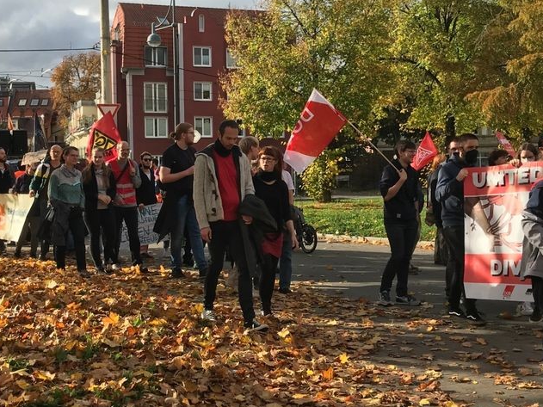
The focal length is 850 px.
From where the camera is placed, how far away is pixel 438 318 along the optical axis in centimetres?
898

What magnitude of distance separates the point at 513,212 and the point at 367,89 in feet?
98.5

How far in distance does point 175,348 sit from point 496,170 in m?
3.94

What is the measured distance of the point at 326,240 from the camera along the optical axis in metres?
19.2

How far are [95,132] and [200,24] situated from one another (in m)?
54.4

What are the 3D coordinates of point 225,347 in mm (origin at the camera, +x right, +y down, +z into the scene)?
(-398, 1226, 7262)

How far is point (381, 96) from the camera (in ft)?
129

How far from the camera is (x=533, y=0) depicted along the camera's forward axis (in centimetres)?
2209

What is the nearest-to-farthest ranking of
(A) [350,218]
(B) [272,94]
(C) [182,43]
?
(A) [350,218] < (B) [272,94] < (C) [182,43]

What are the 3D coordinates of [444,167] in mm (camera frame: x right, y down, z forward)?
(1864, -391, 9160)

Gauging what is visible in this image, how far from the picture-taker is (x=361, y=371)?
21.9 ft

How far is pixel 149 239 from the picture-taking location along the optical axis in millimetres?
14715

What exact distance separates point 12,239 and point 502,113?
14990 mm

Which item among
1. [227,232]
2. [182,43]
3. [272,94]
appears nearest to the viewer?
[227,232]

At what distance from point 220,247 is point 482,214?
2851 mm

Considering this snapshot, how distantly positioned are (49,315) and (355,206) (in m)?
25.4

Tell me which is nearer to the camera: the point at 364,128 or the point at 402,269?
the point at 402,269

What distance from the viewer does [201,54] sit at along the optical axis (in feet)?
226

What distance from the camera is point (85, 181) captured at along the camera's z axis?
38.4 ft

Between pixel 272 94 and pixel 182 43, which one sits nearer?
pixel 272 94

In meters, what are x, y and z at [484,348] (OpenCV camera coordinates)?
(1.88, 1.28, 7.57)

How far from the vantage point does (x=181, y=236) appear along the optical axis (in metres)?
11.7

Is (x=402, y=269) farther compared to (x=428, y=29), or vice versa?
(x=428, y=29)
